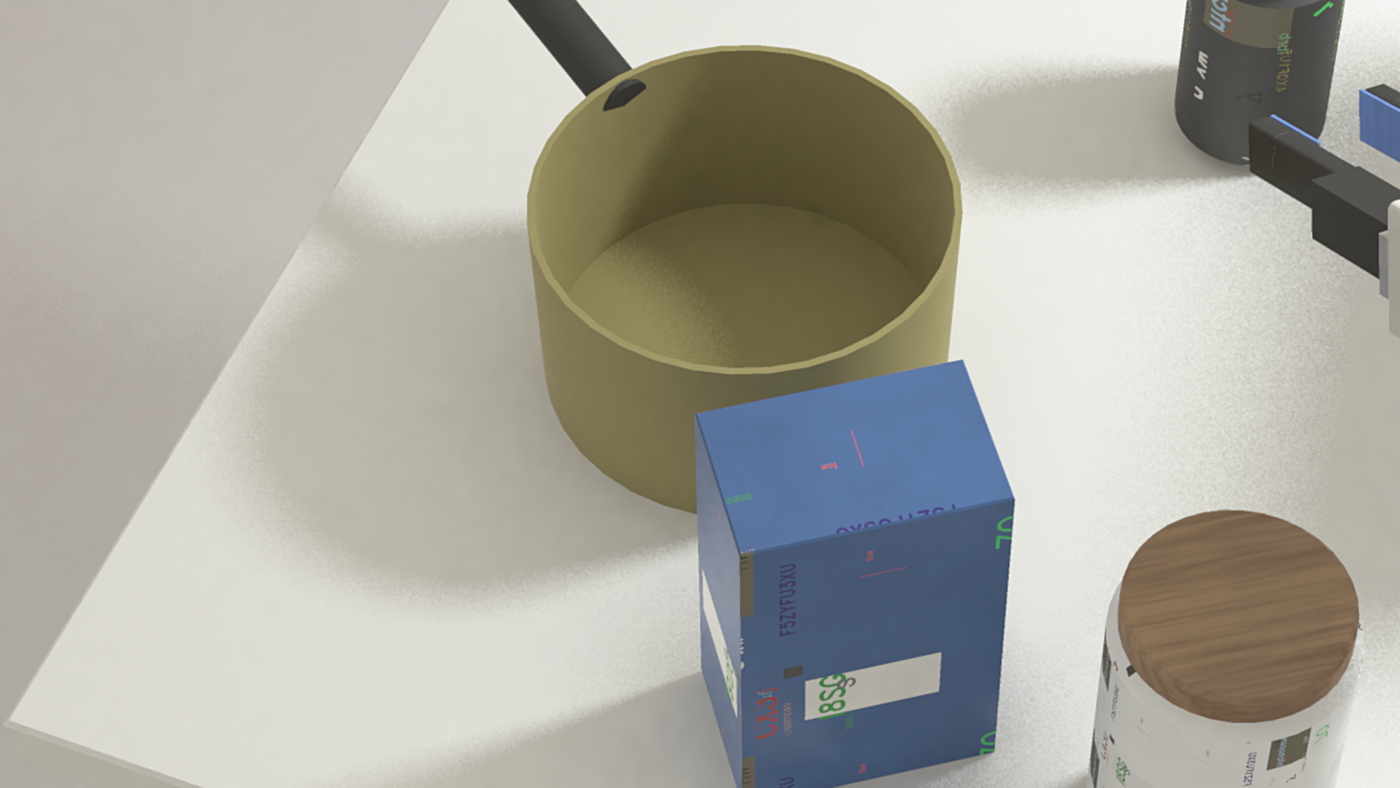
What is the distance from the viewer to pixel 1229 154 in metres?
1.630

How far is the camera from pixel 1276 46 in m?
1.575

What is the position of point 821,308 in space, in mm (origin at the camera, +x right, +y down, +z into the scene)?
(50, -35, 1590)

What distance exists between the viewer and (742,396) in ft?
4.805

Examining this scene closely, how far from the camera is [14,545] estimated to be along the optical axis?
2492 millimetres

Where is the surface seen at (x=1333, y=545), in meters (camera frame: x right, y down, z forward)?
(0.249, 0.059, 1.517)

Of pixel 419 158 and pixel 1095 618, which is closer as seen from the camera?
pixel 1095 618

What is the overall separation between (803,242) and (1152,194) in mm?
150

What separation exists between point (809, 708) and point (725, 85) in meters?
0.294

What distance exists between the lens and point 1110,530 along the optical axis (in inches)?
59.97

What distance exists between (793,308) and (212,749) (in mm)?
307

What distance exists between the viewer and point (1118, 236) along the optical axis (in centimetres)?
161.7

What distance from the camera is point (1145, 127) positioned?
1.655 metres

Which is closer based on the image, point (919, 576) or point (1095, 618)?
point (919, 576)

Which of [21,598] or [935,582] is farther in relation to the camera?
[21,598]

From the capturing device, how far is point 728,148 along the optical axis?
5.250 feet

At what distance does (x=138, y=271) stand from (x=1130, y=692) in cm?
142.8
